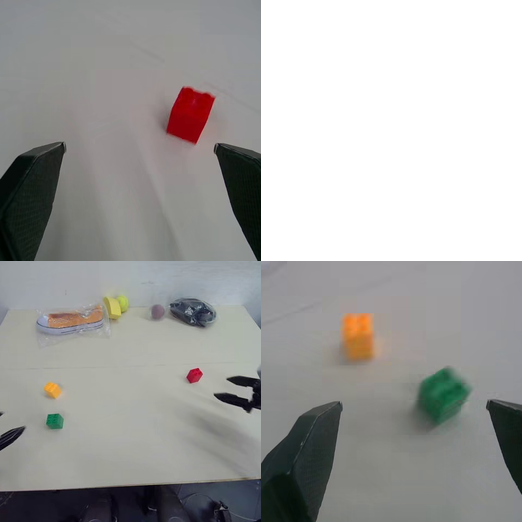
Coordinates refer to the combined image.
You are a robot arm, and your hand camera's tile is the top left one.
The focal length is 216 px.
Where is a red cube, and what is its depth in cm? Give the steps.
Position in the image: (191, 115)
Edge pixels: (179, 137), (199, 91)
Apparent size = √((199 - 179)² + (137 - 91)²) = 50 px
True size ≈ 4.6 cm
Depth = focal length × true size / apparent size = 216 × 4.6 / 50 = 19.9 cm
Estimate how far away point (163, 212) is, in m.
0.17
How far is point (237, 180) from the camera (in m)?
0.08
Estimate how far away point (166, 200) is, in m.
0.17
